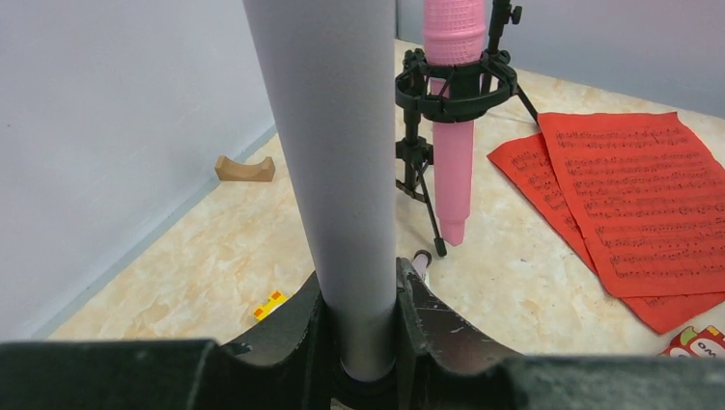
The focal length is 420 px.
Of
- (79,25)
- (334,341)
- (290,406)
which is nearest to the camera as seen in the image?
(290,406)

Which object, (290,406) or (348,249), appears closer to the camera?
(290,406)

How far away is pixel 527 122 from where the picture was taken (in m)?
0.622

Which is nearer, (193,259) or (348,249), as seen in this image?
(348,249)

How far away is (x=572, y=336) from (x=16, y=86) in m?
0.573

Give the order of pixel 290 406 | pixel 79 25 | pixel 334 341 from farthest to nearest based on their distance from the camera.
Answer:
pixel 79 25
pixel 334 341
pixel 290 406

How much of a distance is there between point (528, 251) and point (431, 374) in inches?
17.47

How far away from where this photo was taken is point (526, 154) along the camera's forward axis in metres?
0.569

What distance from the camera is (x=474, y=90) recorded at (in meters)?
0.308

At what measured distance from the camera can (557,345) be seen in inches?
15.67

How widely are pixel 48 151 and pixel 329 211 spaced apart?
469 mm

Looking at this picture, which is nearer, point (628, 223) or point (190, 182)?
point (628, 223)

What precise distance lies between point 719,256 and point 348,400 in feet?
1.654

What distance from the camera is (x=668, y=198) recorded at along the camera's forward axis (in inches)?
19.76

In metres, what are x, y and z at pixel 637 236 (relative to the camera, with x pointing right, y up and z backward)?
(0.314, -0.036, -0.469)

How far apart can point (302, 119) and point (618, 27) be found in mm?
765

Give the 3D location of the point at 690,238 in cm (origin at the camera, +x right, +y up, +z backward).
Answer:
(37.0, -3.8, -46.1)

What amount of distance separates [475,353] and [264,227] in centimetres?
47.6

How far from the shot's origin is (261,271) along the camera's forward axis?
480 millimetres

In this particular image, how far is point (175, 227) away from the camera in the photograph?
1.758ft

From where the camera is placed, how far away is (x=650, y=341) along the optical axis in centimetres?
39.2

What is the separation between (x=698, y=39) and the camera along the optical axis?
606mm

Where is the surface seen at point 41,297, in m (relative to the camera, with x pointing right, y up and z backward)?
(-0.355, -0.103, -0.457)
